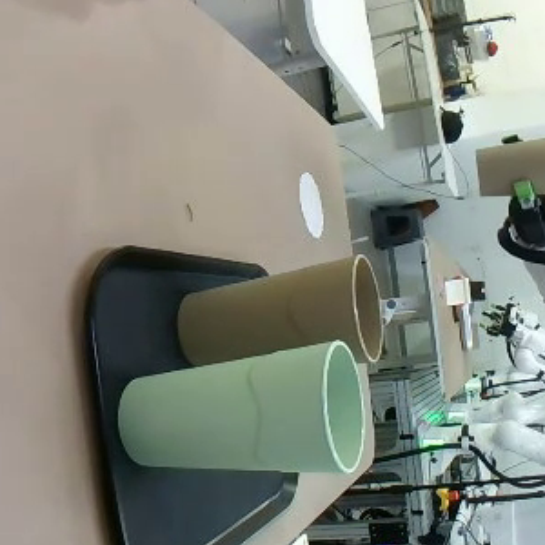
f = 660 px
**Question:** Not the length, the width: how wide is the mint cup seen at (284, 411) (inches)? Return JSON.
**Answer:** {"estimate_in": 2.7}

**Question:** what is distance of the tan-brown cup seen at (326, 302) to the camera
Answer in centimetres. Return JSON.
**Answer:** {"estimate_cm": 47.9}

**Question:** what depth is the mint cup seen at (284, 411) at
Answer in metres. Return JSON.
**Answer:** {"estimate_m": 0.386}

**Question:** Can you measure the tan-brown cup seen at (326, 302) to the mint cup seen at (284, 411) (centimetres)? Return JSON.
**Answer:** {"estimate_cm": 11.9}

